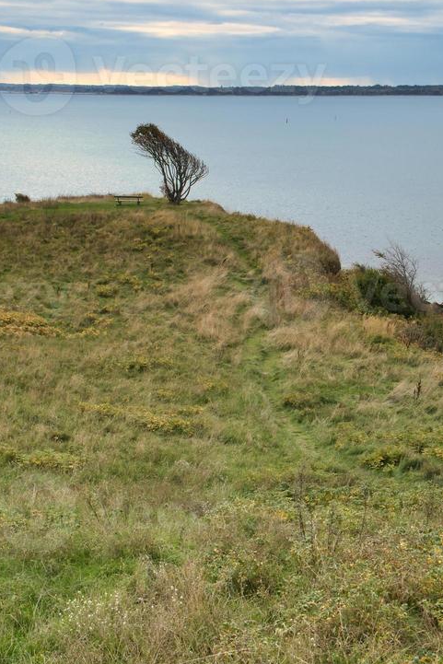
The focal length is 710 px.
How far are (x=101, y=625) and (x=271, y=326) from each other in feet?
64.3

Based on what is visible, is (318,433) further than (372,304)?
No

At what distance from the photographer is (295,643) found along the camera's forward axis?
4770 mm

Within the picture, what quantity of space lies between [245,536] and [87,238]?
95.8 feet

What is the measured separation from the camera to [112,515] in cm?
871

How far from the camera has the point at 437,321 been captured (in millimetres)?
26428

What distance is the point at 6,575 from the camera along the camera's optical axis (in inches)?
261

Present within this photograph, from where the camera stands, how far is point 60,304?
2663cm

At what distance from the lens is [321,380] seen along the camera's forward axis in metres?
18.6

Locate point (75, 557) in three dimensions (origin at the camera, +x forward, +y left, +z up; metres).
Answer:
(7.12, 1.45, -2.24)

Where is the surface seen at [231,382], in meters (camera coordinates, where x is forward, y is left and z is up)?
(18.83, -0.27, -1.33)

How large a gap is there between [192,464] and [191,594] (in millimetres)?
7007

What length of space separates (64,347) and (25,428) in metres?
7.21

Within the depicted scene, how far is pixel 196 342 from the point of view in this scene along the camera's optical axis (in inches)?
893

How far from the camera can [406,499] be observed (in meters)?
10.4

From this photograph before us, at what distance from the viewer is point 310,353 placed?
2096cm

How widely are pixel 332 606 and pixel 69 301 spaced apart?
897 inches

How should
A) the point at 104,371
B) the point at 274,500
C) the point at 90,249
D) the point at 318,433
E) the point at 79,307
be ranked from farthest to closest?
the point at 90,249
the point at 79,307
the point at 104,371
the point at 318,433
the point at 274,500

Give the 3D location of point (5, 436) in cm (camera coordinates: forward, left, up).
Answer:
(1306, 397, -192)

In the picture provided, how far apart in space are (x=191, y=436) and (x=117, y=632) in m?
9.40

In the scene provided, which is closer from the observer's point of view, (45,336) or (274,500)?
(274,500)

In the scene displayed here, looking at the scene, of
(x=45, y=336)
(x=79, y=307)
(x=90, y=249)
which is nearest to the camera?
(x=45, y=336)

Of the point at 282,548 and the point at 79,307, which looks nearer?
the point at 282,548
